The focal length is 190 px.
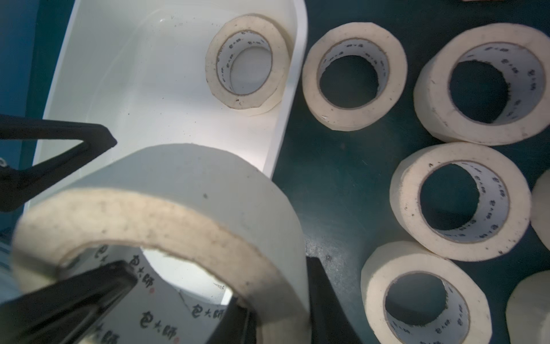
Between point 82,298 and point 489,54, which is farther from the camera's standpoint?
point 489,54

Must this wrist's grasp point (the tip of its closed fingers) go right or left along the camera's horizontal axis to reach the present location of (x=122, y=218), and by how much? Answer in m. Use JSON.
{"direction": "left", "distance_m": 0.043}

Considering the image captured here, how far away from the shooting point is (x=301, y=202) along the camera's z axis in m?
0.28

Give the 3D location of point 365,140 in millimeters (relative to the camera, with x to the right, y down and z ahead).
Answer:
(123, -34, 258)

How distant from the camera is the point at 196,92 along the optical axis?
0.31 meters

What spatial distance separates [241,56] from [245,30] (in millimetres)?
42

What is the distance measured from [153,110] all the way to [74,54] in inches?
4.41

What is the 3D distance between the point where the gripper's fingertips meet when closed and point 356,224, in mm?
199

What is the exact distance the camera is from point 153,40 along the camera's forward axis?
12.91 inches

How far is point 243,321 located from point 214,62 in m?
0.28

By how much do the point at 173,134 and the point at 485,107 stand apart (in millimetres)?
429

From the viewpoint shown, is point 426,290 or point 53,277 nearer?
point 53,277

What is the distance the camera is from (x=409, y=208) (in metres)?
0.21

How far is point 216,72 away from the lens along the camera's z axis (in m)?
0.26

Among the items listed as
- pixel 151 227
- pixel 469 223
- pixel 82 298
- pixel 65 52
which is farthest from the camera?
pixel 65 52

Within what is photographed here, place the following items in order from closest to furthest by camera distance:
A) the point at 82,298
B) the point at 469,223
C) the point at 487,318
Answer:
the point at 82,298
the point at 487,318
the point at 469,223

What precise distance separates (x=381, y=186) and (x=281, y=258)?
237 mm

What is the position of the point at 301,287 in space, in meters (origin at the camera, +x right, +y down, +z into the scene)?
(0.009, 0.037, 0.064)

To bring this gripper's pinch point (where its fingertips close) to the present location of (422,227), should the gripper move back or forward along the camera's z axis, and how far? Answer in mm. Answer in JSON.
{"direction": "forward", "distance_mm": 116}

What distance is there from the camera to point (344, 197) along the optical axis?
263 millimetres

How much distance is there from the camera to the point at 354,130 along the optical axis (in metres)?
0.25

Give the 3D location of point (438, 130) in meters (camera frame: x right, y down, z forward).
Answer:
(0.186, -0.039, 0.216)

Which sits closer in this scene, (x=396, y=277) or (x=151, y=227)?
(x=151, y=227)

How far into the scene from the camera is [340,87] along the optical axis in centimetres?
26.6

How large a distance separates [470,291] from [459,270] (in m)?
0.02

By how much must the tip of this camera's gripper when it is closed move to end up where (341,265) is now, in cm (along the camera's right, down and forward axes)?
(9.3, 7.4, 16.8)

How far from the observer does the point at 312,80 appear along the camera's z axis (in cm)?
23.9
